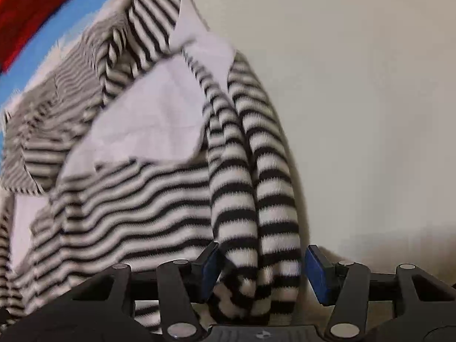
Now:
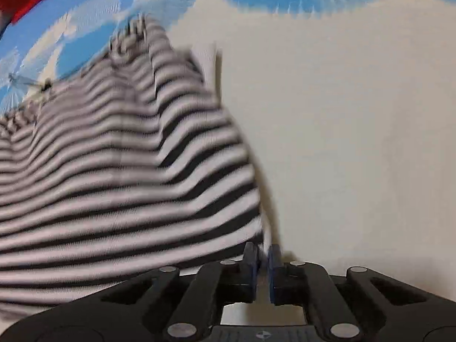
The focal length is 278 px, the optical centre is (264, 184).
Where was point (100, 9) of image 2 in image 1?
[88, 24]
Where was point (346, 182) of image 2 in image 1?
[353, 69]
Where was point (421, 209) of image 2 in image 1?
[427, 76]
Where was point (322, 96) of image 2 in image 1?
[311, 17]
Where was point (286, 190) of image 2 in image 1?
[303, 88]
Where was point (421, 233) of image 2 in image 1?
[435, 94]
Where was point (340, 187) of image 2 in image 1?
[349, 74]
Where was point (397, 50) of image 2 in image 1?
out of view
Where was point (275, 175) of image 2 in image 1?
[289, 80]
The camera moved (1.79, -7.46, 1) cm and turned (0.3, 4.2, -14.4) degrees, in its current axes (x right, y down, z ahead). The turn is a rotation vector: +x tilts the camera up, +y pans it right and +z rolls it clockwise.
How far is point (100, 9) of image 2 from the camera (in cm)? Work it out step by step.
In image 1: (88, 24)
Lens distortion: too large to triangulate
Depth by eye: about 37.9 cm
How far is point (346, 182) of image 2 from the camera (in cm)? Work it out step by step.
In image 1: (353, 69)
Lens distortion: too large to triangulate
Depth by eye: about 20.8 cm
